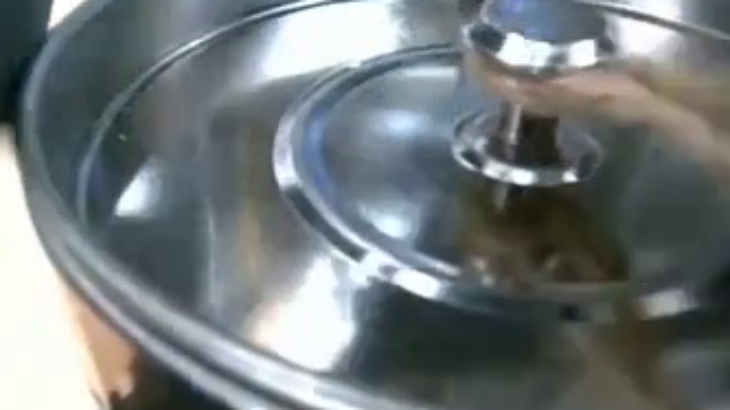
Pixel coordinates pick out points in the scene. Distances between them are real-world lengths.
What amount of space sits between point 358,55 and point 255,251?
0.042m

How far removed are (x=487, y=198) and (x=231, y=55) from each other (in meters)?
0.045

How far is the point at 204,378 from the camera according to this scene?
4.8 centimetres

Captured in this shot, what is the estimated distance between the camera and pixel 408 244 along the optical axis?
8.8 centimetres

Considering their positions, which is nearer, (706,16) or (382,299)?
(382,299)

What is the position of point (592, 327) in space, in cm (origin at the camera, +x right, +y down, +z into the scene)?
(2.7, 1.4, 8.1)

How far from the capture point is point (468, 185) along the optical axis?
0.315ft

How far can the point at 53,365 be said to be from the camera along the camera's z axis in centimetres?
13.2

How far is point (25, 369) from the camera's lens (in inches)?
5.14

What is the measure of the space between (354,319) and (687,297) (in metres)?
0.041

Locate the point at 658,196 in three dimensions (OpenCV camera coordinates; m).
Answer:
(0.040, -0.001, 0.095)

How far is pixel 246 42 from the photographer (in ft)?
0.367

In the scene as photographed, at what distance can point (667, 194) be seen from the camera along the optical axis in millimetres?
95

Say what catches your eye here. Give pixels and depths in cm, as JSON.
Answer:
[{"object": "silvery holder", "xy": [516, 299], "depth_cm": 8.3}]

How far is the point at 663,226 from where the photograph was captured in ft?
0.300

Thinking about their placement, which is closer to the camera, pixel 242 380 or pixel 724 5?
pixel 242 380

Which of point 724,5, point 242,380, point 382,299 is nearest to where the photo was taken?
point 242,380
